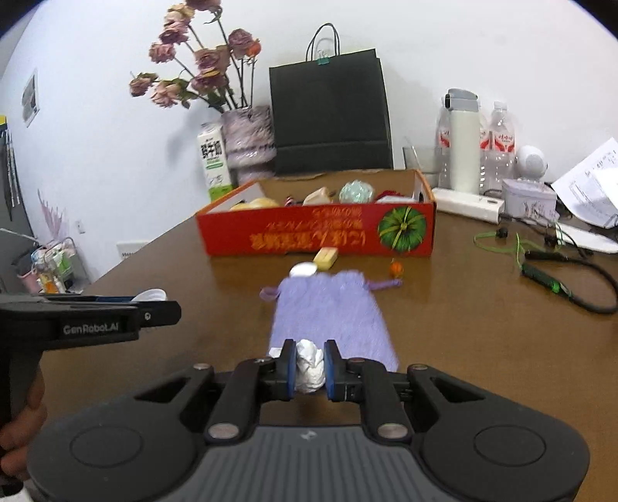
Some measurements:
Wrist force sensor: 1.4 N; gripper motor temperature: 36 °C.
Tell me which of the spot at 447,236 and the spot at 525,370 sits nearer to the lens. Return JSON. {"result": "spot at 525,370"}
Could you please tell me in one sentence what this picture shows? A gripper's black fingers reach towards a brown table holding a purple cloth pouch, a red box of assorted items, a vase of flowers, a black bag and some bottles.
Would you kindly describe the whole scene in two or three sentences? The view looks across a brown table against a white wall, with black gripper parts in the foreground. A purple pouch lies in the middle, with a red open box of assorted items behind it. Further back are a vase of dried-looking flowers and a black bag, with bottles, cables and papers on the right.
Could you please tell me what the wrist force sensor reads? It reads 1.4 N.
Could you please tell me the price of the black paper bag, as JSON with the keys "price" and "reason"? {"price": null, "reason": "The price can't be told from the photo."}
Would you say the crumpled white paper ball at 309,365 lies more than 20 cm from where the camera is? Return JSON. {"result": false}
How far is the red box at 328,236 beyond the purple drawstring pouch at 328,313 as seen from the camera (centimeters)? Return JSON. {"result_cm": 9.6}
